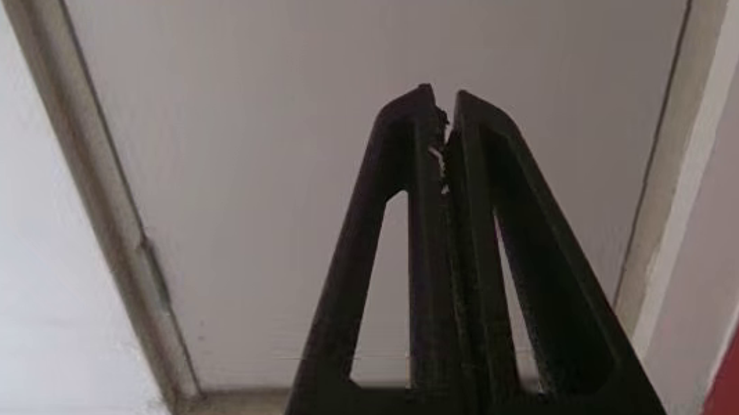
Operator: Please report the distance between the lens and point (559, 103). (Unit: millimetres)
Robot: Roughly 810 millimetres.
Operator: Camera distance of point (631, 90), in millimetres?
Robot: Somewhere near 801 millimetres.
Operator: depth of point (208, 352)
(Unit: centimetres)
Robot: Somewhere near 111.1 centimetres.
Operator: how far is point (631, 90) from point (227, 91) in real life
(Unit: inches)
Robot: About 14.1 inches apart.
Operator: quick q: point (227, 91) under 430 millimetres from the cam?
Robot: no
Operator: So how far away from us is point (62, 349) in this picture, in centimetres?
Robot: About 103.6 centimetres.
